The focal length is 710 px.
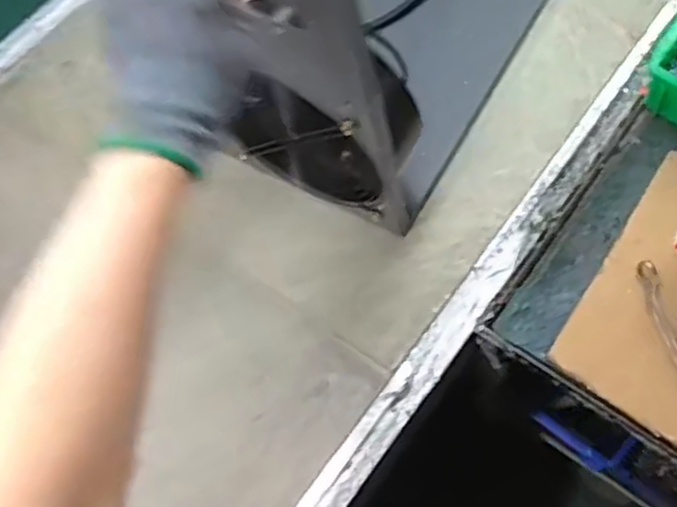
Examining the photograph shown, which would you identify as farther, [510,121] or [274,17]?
[510,121]

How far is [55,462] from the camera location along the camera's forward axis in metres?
0.321

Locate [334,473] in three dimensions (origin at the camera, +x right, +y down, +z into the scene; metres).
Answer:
(0.001, 0.212, 0.688)

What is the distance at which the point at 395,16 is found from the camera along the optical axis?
2.983 feet

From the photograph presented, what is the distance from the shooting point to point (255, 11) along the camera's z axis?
59.3 centimetres

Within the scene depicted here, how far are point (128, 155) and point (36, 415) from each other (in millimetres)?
142

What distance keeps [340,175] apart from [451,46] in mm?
300

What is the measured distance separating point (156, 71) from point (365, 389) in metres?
0.417

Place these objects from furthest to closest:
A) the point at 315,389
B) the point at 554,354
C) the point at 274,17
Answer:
1. the point at 315,389
2. the point at 554,354
3. the point at 274,17

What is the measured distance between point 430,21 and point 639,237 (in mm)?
397

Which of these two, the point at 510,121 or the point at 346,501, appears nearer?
the point at 346,501

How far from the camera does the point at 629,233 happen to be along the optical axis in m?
0.696

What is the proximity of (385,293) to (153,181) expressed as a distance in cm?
39.5

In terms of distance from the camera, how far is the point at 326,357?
0.751 metres

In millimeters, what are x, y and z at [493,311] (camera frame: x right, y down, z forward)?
(162, 60, 707)

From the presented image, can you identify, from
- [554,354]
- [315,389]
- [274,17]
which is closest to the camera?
[274,17]

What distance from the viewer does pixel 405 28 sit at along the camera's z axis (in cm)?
89.7

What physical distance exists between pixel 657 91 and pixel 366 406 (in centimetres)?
46.3

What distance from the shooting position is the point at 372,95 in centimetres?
63.6

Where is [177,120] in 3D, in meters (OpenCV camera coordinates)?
(-0.081, -0.071, 0.409)

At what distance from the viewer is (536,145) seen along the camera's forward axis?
2.575 feet

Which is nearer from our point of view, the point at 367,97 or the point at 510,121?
the point at 367,97

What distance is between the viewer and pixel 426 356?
2.343 feet
